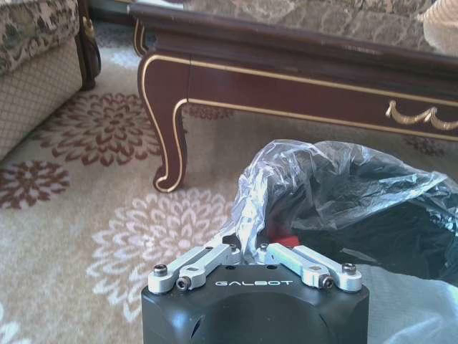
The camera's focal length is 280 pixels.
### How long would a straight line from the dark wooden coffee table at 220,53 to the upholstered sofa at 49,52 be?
~70.1 cm

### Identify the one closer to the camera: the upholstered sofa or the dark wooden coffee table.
the dark wooden coffee table

